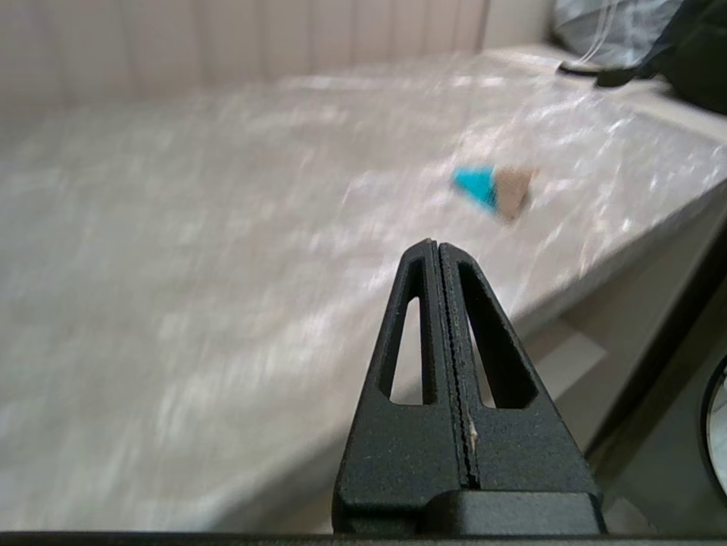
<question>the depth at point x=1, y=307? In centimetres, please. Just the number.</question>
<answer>31.0</answer>
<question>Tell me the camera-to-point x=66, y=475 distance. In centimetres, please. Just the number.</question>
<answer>22.9</answer>
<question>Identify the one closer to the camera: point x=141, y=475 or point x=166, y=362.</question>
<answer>point x=141, y=475</answer>
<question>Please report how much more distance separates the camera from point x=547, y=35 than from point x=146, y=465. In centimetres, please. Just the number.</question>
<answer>75.7</answer>
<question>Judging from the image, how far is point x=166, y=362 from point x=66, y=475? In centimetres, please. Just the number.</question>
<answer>7.4</answer>
